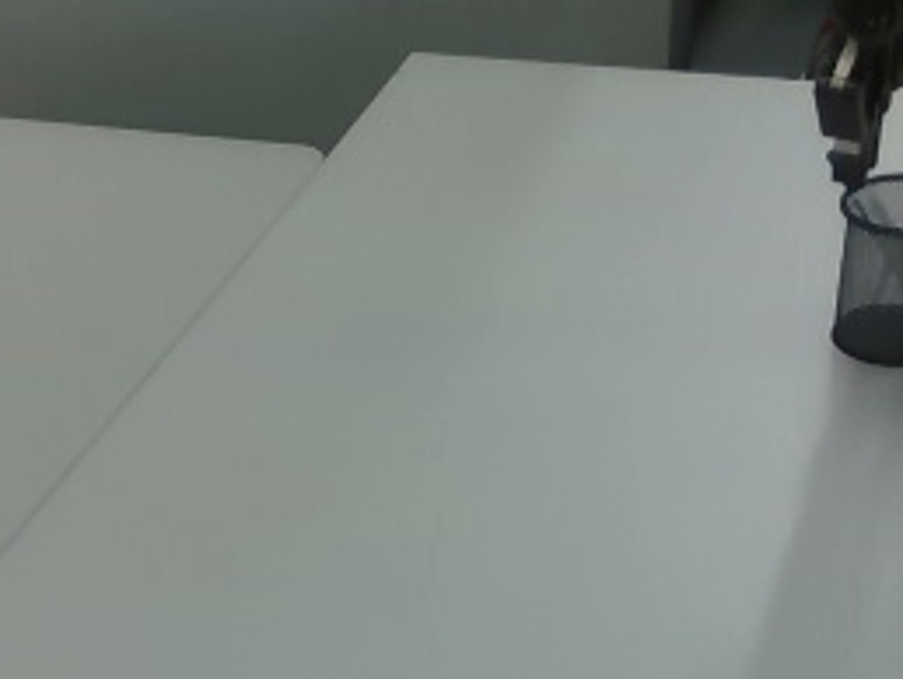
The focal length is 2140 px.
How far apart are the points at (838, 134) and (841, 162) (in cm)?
3.4
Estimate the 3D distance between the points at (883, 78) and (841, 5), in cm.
6.1
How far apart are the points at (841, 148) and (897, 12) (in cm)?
10.6
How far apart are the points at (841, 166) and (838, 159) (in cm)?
0.5
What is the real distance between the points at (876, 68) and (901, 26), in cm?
3.3
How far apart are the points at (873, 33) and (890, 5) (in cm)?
2.2
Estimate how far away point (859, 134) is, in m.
1.34
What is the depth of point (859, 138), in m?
1.34
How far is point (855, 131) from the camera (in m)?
1.33
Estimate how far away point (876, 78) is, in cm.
133.2
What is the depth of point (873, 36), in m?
1.30
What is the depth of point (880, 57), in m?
1.32
